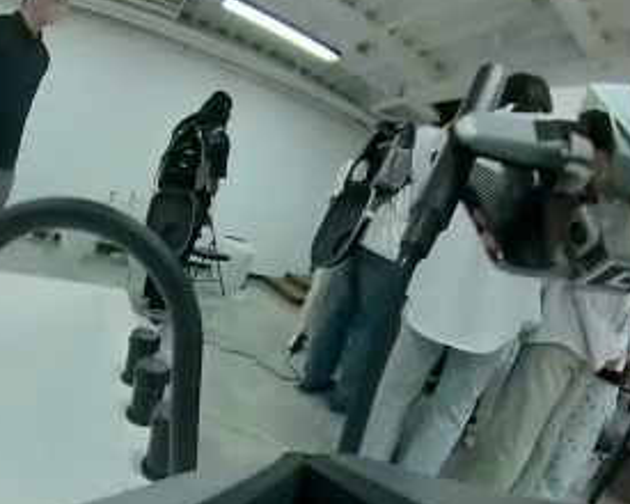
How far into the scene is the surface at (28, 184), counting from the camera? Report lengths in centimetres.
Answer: 289.2 cm
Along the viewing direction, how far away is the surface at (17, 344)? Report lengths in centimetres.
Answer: 45.2 cm
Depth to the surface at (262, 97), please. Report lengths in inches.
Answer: 158.0 in
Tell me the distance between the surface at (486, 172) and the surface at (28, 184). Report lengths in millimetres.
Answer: 4099 mm
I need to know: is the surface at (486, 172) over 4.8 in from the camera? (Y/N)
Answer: Y
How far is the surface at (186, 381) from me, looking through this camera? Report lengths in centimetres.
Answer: 23.5 cm
